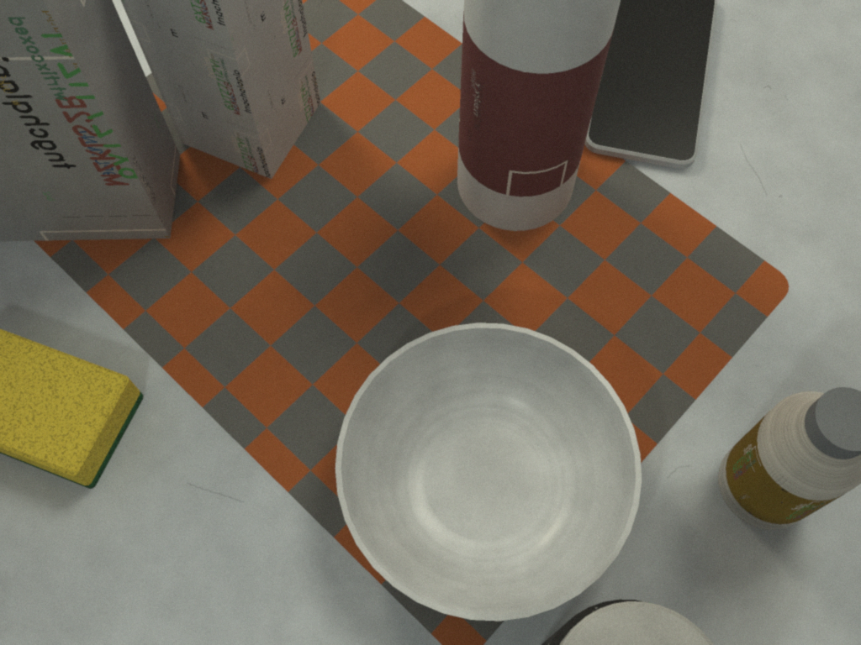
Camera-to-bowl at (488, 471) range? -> 19.8 inches
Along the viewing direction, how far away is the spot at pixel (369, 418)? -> 19.3 inches
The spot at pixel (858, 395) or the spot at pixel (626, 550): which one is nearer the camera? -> the spot at pixel (858, 395)
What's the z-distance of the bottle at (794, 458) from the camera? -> 16.5 inches
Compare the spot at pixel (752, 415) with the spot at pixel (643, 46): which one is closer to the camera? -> the spot at pixel (752, 415)
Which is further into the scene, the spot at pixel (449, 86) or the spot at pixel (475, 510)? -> the spot at pixel (449, 86)
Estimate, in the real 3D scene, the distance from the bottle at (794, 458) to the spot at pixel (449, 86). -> 13.5 inches
